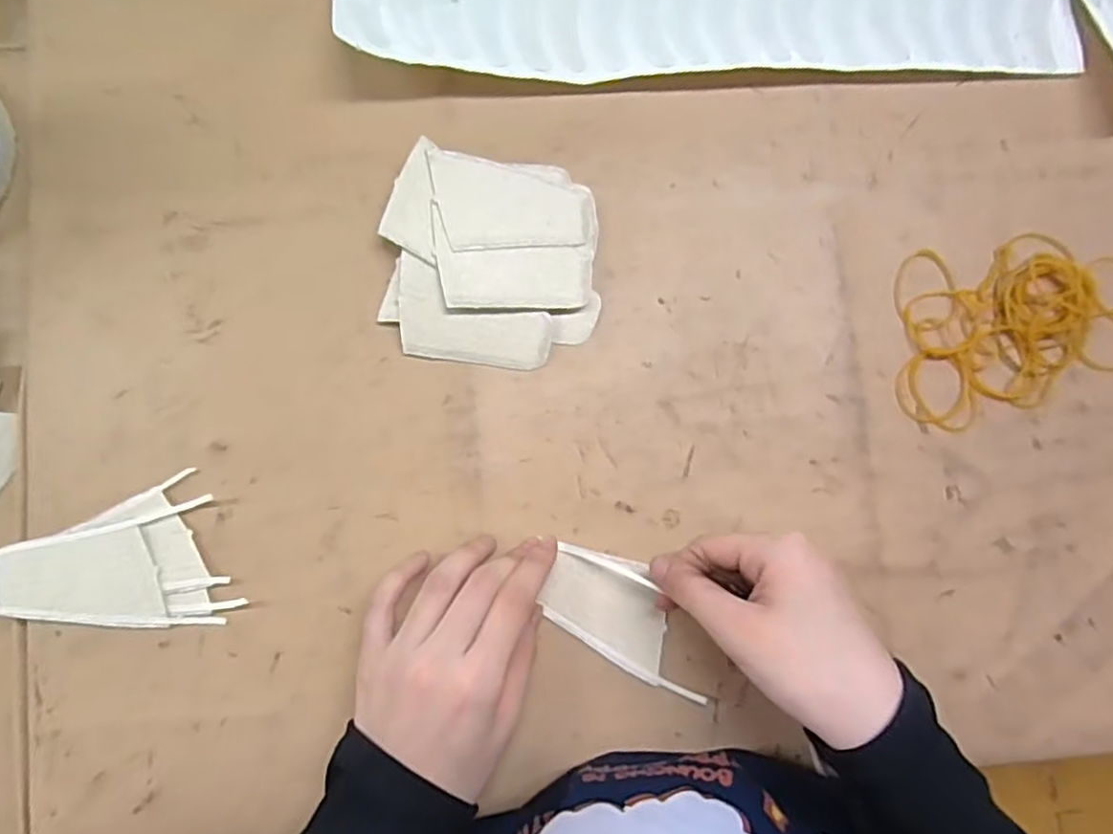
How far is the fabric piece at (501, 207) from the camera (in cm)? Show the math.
Edge pixels: (432, 201), (586, 194)
True size ~ 8.5 cm
Size in the image = sqrt((586 - 432)**2 + (201 - 194)**2) = 154 px
Focal length ~ 680 px
Depth = focal length * true size / size in the image = 680 * 8.5 / 154 = 37.5 cm
